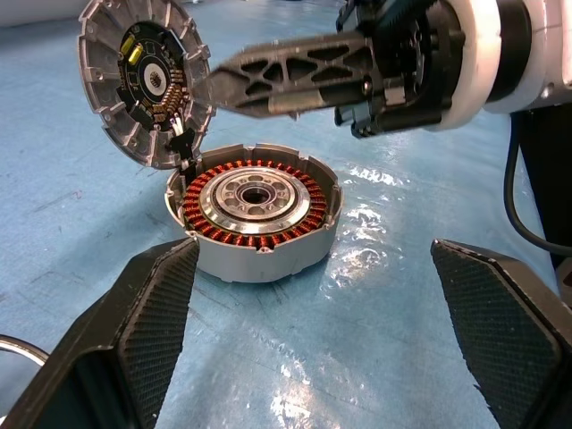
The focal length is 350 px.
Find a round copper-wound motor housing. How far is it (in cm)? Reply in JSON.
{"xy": [261, 206], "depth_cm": 18.4}
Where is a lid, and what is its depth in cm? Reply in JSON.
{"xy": [144, 54], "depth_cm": 17.1}
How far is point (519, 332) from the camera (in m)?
0.067
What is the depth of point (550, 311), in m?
0.063
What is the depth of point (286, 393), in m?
0.137
